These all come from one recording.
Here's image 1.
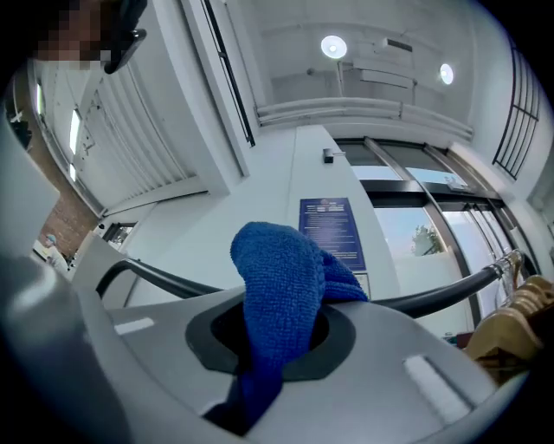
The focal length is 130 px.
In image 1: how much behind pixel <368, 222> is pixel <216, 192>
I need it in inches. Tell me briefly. Pixel <216, 192> sits 20.0 in further back.
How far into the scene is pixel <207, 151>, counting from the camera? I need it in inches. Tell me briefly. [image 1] It's roughly 32.5 in from the lens.
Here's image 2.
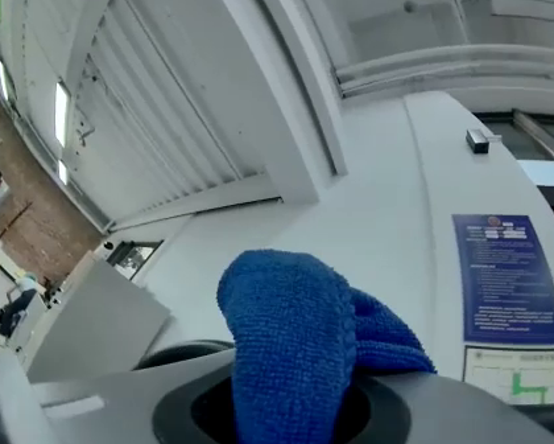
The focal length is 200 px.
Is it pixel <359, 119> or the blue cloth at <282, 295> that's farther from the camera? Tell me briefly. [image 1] Farther: pixel <359, 119>
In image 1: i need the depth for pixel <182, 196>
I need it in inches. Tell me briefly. 53.2 in or so.
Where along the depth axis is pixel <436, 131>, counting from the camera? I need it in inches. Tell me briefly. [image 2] It's 42.2 in away.
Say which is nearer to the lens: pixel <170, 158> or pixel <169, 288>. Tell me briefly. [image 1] I'd say pixel <169, 288>.
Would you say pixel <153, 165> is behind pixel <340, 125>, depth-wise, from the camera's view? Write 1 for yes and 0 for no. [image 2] 1
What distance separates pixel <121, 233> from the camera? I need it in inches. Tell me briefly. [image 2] Approximately 149.2 in.
